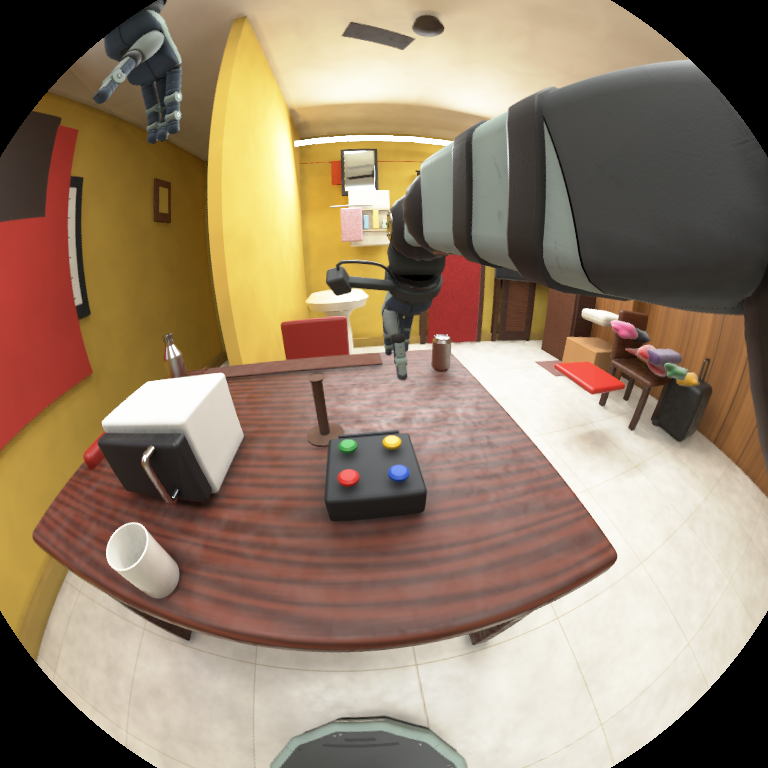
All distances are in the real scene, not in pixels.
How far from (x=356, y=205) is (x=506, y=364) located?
2.577m

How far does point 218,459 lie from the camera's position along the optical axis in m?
0.455

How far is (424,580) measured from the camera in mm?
300

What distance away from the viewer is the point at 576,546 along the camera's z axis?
0.300 m

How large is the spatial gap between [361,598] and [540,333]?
4.532m

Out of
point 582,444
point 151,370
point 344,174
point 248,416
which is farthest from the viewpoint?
point 344,174

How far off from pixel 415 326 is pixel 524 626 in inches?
138.19

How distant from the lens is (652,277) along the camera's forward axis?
28mm

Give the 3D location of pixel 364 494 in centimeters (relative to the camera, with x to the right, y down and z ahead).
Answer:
(-2.9, 16.7, 38.2)

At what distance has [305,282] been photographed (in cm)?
323.6

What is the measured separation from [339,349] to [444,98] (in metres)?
2.768

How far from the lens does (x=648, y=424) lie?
1.659 meters

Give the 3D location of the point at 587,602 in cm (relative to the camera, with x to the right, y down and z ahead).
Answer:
(88.2, 94.7, 64.1)

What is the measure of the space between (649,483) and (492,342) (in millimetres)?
2941

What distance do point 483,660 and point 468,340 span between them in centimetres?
360.3

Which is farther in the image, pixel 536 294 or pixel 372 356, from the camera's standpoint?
pixel 536 294

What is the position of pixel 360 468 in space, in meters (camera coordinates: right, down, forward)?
(-0.039, 0.141, 0.433)

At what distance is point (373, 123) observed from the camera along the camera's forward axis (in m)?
2.139

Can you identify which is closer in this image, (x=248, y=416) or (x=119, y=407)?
(x=119, y=407)

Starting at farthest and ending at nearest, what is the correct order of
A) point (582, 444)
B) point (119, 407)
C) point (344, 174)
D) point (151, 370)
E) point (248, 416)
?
1. point (344, 174)
2. point (151, 370)
3. point (582, 444)
4. point (248, 416)
5. point (119, 407)

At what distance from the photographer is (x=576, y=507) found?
0.369 meters

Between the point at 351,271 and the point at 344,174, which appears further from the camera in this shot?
the point at 351,271

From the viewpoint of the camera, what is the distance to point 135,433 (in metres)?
0.339
